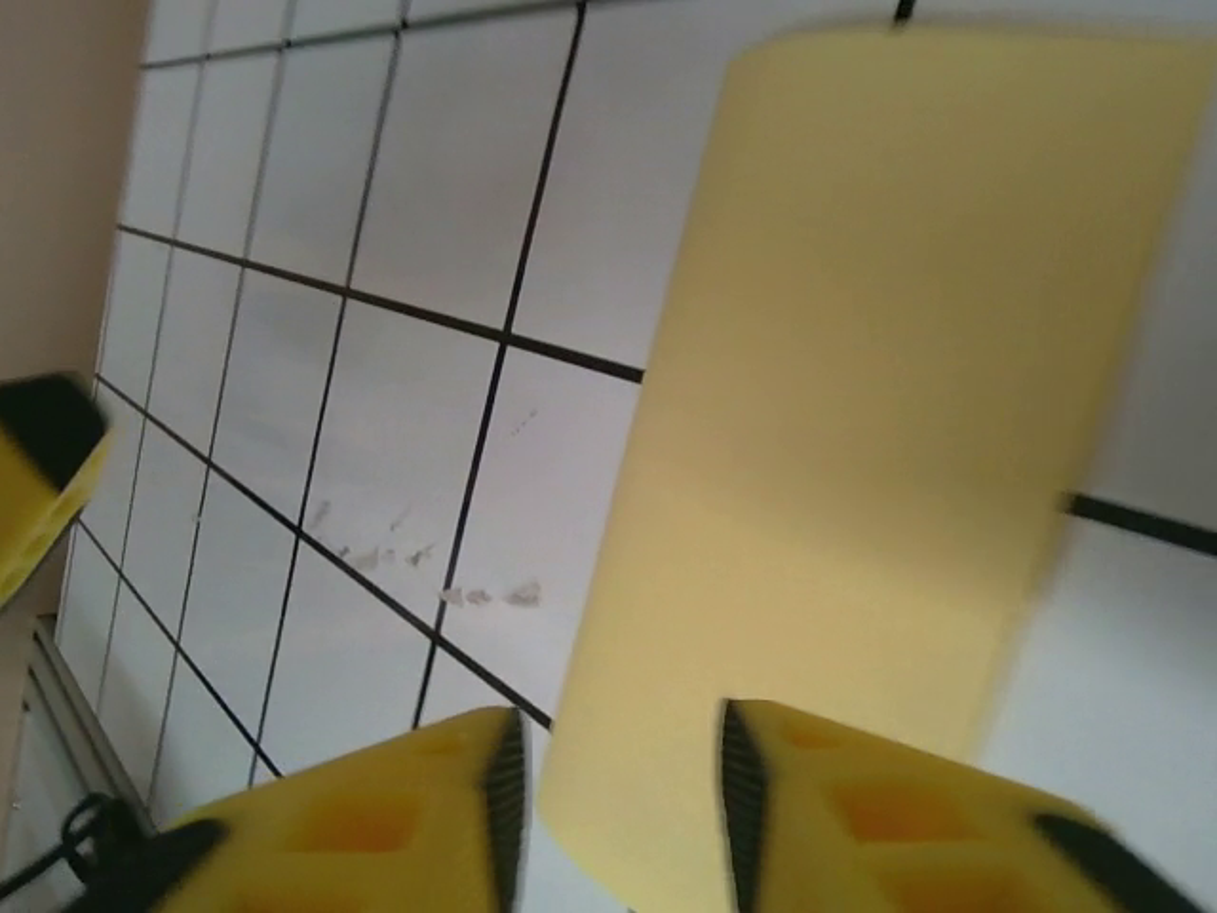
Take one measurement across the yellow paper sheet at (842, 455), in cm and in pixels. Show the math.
Physical span ≈ 9.7 cm
Endpoints: (641, 400), (1057, 515)
Apparent span = √((1057 - 641)² + (515 - 400)²) = 432 px
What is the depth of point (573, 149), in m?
0.216
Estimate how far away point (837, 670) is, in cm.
15.7
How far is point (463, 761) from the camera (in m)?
0.075
